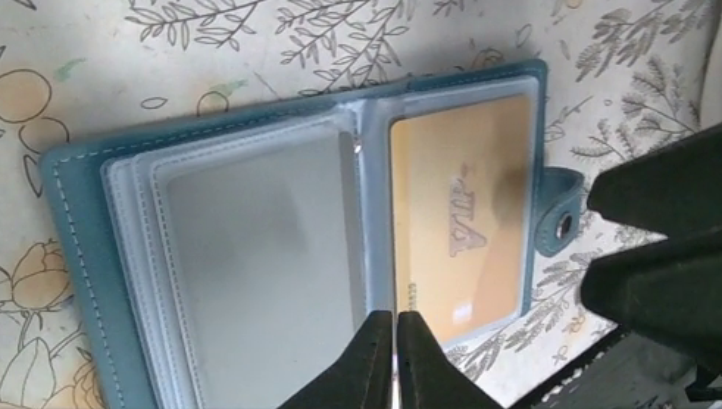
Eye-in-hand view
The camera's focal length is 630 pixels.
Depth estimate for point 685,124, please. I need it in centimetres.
27.9

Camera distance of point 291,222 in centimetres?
17.6

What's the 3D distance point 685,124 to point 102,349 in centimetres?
25.3

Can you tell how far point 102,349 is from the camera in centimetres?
16.6

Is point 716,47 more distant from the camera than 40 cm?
No

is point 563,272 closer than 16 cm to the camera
No

